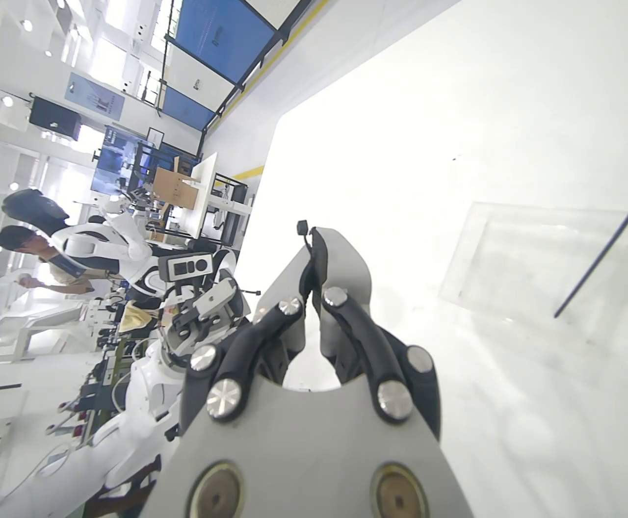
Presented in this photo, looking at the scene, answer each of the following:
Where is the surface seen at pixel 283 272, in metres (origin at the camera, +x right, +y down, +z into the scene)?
(-0.016, 0.012, 0.107)

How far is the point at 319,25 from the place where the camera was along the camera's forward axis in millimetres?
1907

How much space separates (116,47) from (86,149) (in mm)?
1775

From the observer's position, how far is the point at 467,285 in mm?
223

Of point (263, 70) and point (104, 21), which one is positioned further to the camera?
point (104, 21)

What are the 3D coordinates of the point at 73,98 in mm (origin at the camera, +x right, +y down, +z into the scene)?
(-3850, -2329, 3393)

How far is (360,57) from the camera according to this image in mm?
1445

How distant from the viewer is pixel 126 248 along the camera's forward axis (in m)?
1.46

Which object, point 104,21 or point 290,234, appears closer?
point 290,234

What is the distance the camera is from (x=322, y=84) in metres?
1.72

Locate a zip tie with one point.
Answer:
[301,228]

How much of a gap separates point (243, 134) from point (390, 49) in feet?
9.82

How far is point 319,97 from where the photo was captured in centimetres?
52.1

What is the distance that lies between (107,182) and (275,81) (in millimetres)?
3675

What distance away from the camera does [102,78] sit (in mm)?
3646

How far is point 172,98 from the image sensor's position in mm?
3789

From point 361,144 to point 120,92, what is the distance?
210.46 inches

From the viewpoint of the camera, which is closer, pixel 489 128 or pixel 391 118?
pixel 489 128
